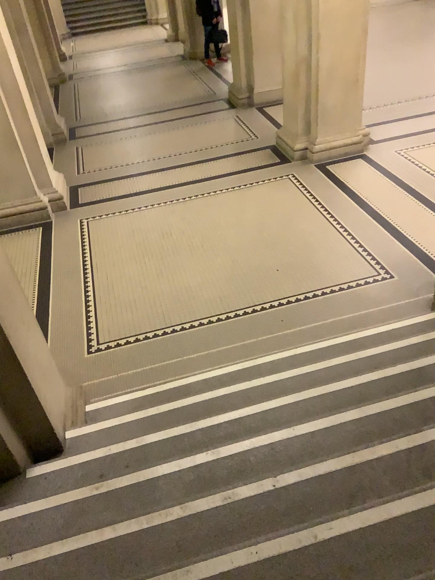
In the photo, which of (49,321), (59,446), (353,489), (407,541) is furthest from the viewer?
(49,321)

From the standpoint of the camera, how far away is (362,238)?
4.77m

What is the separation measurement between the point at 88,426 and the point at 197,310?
1.54 m

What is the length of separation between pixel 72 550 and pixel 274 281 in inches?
117

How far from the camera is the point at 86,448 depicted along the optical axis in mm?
2680

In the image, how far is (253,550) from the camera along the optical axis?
1622 mm

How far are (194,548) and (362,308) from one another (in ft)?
8.74

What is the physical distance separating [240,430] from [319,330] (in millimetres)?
1474

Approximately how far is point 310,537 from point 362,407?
0.98 m

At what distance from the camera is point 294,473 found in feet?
6.68

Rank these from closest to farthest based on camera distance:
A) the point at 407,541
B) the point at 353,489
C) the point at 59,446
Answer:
the point at 407,541
the point at 353,489
the point at 59,446

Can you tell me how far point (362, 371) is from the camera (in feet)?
9.60

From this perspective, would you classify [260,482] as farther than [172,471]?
No

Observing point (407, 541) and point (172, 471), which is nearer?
point (407, 541)

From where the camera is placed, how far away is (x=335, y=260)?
179 inches

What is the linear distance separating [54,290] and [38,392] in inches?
90.3

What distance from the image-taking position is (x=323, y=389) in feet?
9.20

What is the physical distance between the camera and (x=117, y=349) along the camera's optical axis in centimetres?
394

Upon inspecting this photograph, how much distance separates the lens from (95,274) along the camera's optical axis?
480 cm

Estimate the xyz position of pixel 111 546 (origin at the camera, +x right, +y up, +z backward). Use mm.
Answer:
(-409, -1018, -1860)

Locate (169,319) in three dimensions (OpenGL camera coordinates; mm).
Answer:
(-404, -309, -4152)

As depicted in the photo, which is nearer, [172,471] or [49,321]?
[172,471]

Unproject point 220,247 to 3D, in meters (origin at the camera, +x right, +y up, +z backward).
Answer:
(0.03, 0.38, -4.98)
